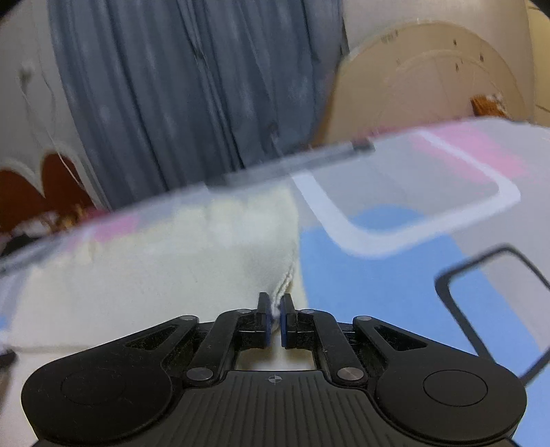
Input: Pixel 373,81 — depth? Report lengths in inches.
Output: Roughly 39.0 inches.
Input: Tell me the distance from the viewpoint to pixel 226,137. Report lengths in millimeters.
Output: Roughly 1057 millimeters.
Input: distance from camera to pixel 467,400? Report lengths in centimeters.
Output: Roughly 3.7 centimeters.
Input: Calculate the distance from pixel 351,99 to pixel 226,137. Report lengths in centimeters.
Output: Roughly 60.8 centimeters.
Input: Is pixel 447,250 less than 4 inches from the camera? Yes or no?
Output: No.
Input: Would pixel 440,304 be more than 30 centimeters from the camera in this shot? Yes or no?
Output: No.
